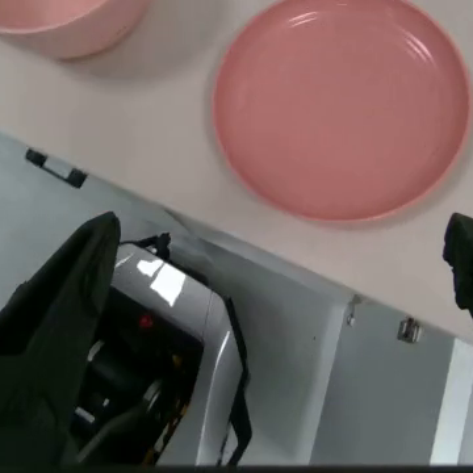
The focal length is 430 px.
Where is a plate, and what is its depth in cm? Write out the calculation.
Location: (343, 105)
Opposite edges: (212, 110), (469, 110)
Size in pixels = 469 − 212 = 257 px
True size ≈ 17.7 cm
Depth = focal length × true size ÷ size in pixels = 430 × 17.7 ÷ 257 = 29.6 cm
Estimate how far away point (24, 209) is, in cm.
115.6
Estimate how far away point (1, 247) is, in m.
1.162
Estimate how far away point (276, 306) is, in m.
1.027
